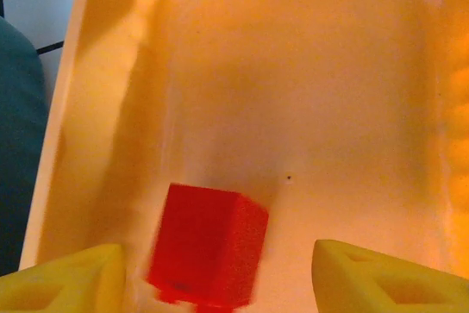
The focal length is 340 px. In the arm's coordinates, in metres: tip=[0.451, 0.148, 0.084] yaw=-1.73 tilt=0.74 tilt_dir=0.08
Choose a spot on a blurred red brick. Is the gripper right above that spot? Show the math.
Blurred red brick: at (208, 248)
Spot straight below the gripper: (232, 252)
Error right in the image ≈ -0.008 m
Error up in the image ≈ 0.001 m
Image right, in the arm's axes = (cos(yaw), sin(yaw)) = (cos(-1.73), sin(-1.73)) = (-0.159, -0.987)
Image up, in the arm's axes = (-sin(yaw), cos(yaw)) = (0.987, -0.159)
Move = error right × image right + error up × image up = -0.008 × (-0.159, -0.987) + 0.001 × (0.987, -0.159) = (0.002, 0.008) m
Target = tip + move = (0.451, 0.148) + (0.002, 0.008) = (0.453, 0.156) m
Distance to move = √(0.002² + 0.008²) = 0.008 m
Lined up (within 0.02 m)? 0.008 < 0.02, so yes
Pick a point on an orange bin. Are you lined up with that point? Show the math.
Orange bin: at (303, 97)
Spot straight below the gripper: (232, 252)
Error right in the image ≈ 0.031 m
Error up in the image ≈ 0.067 m
Image right, in the arm's axes = (cos(yaw), sin(yaw)) = (cos(-1.73), sin(-1.73)) = (-0.159, -0.987)
Image up, in the arm's axes = (-sin(yaw), cos(yaw)) = (0.987, -0.159)
Move = error right × image right + error up × image up = 0.031 × (-0.159, -0.987) + 0.067 × (0.987, -0.159) = (0.061, -0.041) m
Target = tip + move = (0.451, 0.148) + (0.061, -0.041) = (0.512, 0.107) m
Distance to move = √(0.061² + (-0.041)²) = 0.073 m
Lined up (within 0.02 m)? 0.073 ≥ 0.02, so no
